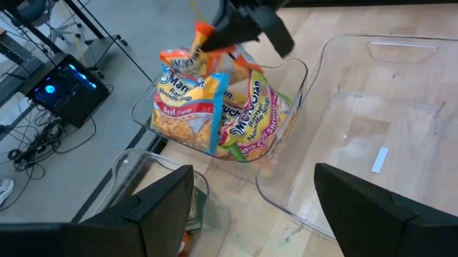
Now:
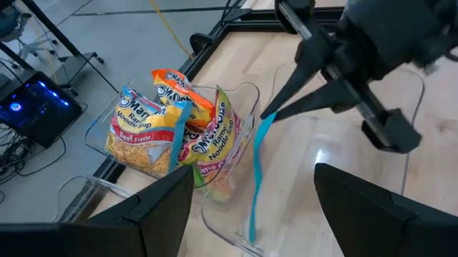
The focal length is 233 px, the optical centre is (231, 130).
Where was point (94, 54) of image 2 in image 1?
[118, 37]
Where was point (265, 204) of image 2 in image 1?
[307, 180]
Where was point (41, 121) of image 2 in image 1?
[73, 102]
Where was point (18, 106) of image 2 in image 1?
[52, 88]
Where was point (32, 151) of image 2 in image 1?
[66, 131]
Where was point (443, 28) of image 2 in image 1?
moved
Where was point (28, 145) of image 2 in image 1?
[62, 125]
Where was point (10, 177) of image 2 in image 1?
[48, 154]
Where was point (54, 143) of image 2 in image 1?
[85, 123]
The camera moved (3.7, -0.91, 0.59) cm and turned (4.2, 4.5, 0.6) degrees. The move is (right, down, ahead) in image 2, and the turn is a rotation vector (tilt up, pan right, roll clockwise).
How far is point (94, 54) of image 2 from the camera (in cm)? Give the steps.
Match in image 1: (118, 37)
Lens distortion: small
Corrected for the turn = (118, 37) rotated by (-4.2, -4.5, -0.6) degrees = (97, 54)
Disparity in x = 97 - 94 = 3 px, too small to triangulate
Depth by eye ≈ 282.2 cm
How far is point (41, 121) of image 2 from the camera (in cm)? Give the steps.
Match in image 1: (73, 102)
Lens distortion: small
Corrected for the turn = (73, 102) rotated by (-4.2, -4.5, -0.6) degrees = (46, 120)
Disparity in x = 46 - 41 = 5 px, too small to triangulate
Depth by eye ≈ 201.4 cm
